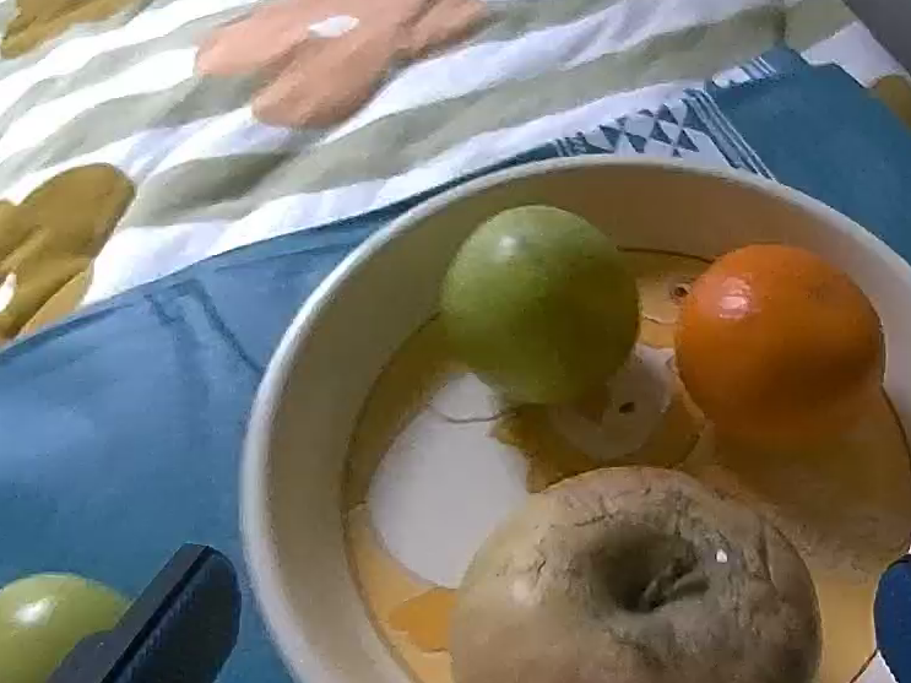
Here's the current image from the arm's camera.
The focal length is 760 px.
**Question:** Is this statement false or true: the green fruit at pixel <541, 304> is not to the right of the small orange at pixel <780, 343>?
**Answer:** true

**Question:** Rotate the picture so its right edge becomes the top. Is the green fruit at pixel <541, 304> now above or below the small orange at pixel <780, 343>?
**Answer:** below

